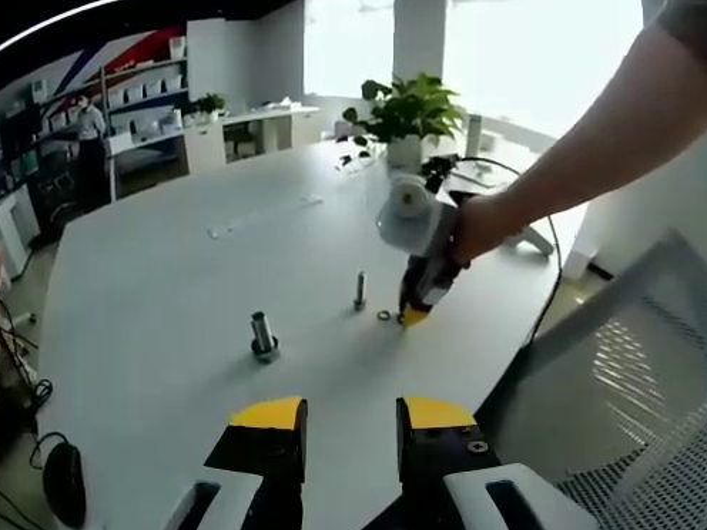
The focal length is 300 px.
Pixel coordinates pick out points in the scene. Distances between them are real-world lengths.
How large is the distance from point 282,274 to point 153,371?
0.26m

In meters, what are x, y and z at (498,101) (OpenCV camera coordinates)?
(1.243, -1.396, 2.108)

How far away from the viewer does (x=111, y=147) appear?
5.982 feet

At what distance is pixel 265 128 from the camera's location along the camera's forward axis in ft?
11.02

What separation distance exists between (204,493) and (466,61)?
116.93 inches

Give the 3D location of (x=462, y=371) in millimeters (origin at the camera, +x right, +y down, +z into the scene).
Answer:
(131, 126, 330)

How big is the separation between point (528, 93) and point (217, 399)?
2.73m

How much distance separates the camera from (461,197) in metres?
0.31

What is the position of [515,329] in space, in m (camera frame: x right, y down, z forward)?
(0.233, 0.093, 0.385)

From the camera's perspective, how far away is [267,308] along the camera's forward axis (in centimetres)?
41.8

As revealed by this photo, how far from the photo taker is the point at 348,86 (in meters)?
3.38

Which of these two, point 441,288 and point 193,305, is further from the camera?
point 193,305

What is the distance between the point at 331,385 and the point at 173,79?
18.119 ft

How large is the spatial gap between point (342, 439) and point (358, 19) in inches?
160.80

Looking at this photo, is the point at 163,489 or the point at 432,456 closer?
the point at 432,456

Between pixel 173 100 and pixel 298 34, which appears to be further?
pixel 173 100

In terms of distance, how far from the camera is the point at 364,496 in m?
0.21

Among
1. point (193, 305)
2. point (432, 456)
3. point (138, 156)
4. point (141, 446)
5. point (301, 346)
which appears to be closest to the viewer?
point (432, 456)

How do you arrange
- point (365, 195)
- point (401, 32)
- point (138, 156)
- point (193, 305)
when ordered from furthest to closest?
point (138, 156) > point (401, 32) > point (365, 195) > point (193, 305)

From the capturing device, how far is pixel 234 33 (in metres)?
3.99

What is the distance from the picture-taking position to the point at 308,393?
12.04 inches

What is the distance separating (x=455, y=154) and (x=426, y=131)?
36.7 centimetres

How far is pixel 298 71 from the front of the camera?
3.91 meters
